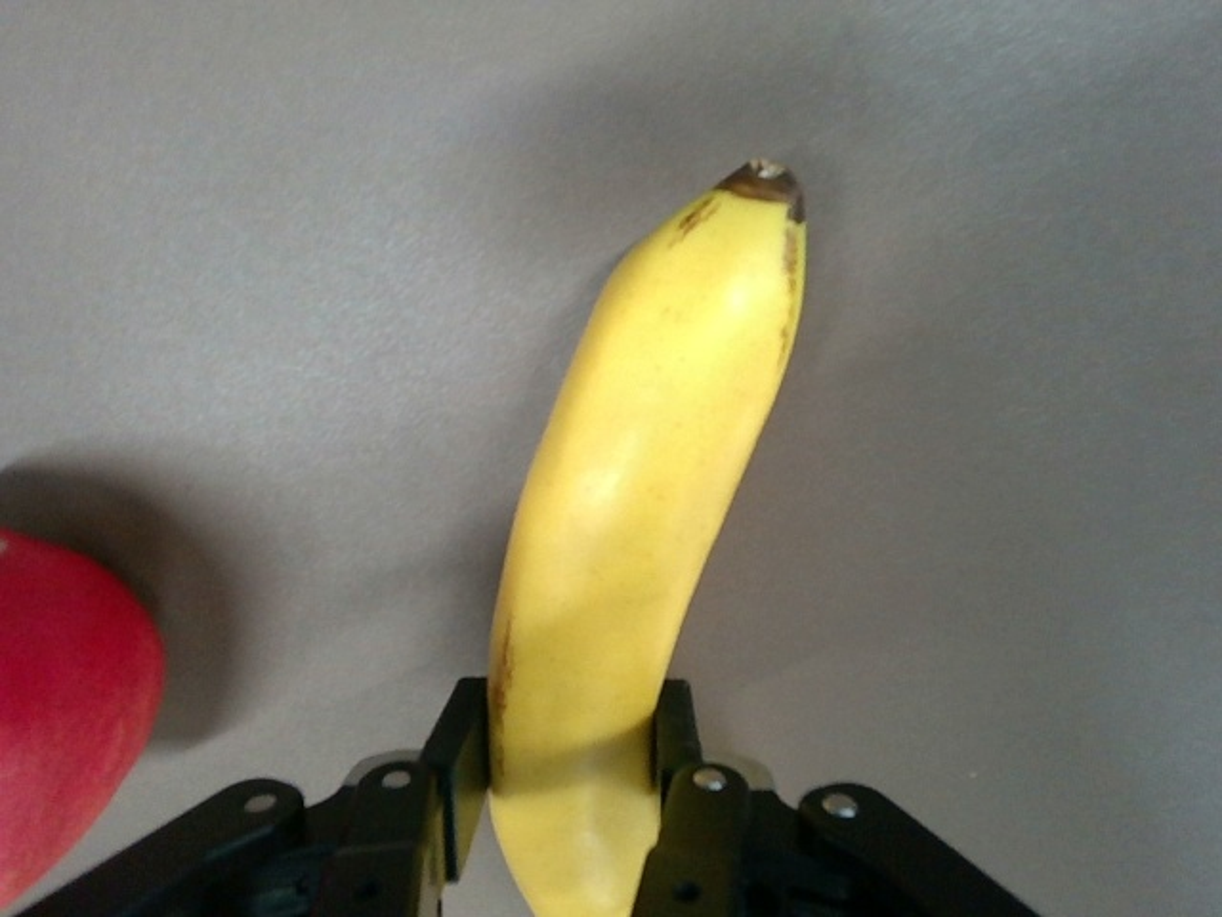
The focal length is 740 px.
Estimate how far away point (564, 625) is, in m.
0.129
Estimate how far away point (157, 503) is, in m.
0.167
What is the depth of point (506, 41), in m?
0.137
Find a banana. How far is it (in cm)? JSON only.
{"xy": [669, 390], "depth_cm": 11.9}
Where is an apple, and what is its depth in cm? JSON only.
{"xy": [83, 660], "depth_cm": 13.8}
